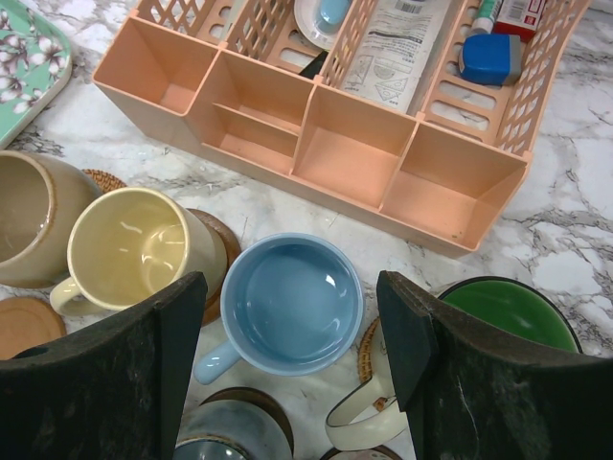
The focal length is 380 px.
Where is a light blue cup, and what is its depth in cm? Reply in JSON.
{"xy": [292, 299], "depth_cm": 32.0}
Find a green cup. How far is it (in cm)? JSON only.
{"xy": [503, 302], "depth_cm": 24.5}
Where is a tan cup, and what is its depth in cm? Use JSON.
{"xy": [135, 241], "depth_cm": 30.7}
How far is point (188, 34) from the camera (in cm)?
37.4
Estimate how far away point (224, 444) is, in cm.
22.2
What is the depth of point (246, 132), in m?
0.34
